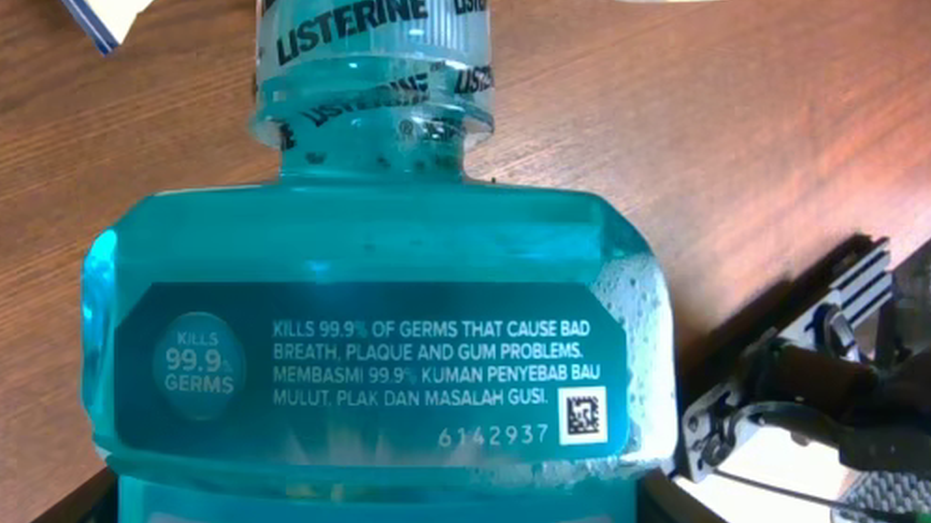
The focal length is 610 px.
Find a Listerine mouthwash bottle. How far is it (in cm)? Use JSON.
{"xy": [382, 378], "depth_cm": 6.4}
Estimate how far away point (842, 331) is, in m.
0.491
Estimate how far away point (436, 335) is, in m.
0.065
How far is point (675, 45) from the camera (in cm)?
39.2
